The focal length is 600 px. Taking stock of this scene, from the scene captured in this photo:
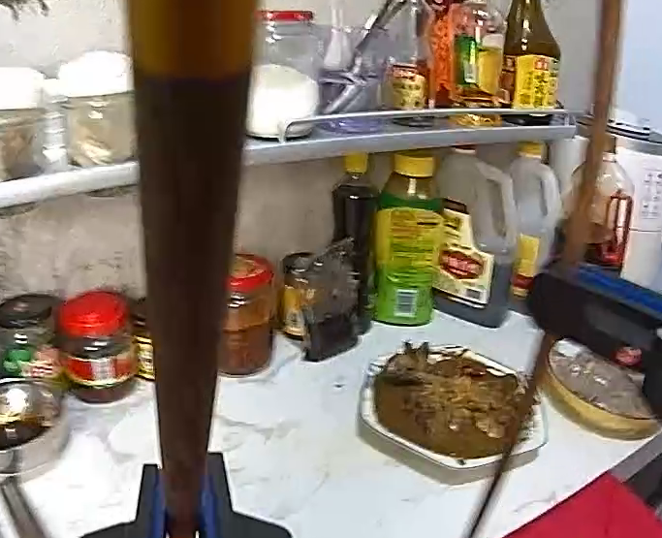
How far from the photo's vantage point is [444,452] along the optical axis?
0.58 metres

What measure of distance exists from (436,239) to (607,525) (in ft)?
1.44

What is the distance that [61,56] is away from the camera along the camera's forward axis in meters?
0.55

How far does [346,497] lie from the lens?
1.789ft

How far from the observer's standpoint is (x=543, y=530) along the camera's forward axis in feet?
1.68

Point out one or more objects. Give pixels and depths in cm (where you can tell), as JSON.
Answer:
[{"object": "white counter", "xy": [294, 451], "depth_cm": 60.3}, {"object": "dark wooden chopstick", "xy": [192, 170]}]

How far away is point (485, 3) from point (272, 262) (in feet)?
1.47

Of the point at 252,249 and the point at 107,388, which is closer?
the point at 107,388

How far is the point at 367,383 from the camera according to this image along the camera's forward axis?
67.5cm

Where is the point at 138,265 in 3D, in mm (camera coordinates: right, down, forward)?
(-228, -6, 688)

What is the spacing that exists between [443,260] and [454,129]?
0.753 ft

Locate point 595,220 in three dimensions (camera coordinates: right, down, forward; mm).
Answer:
(376, -74, 783)

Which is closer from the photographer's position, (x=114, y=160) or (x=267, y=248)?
(x=114, y=160)

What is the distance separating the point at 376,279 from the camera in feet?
2.75

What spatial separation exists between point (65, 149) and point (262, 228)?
29.4 cm

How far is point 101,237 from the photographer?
65.1cm

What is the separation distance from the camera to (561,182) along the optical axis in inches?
33.43

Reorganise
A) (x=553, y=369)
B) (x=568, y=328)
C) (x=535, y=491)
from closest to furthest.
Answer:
(x=568, y=328) → (x=535, y=491) → (x=553, y=369)
